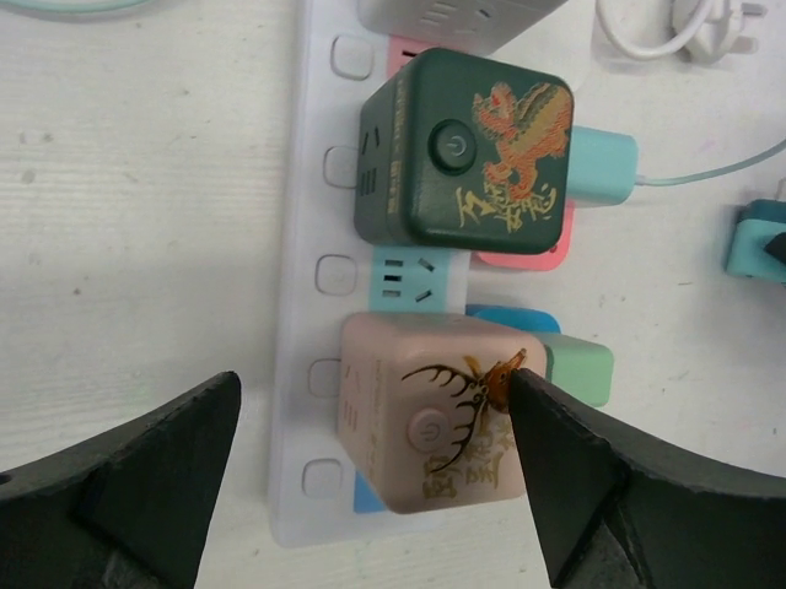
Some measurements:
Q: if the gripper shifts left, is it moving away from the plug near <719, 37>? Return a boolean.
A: true
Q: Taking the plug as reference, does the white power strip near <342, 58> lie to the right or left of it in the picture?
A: left
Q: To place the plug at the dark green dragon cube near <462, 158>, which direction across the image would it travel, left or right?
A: left
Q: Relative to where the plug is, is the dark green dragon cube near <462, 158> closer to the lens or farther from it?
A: closer
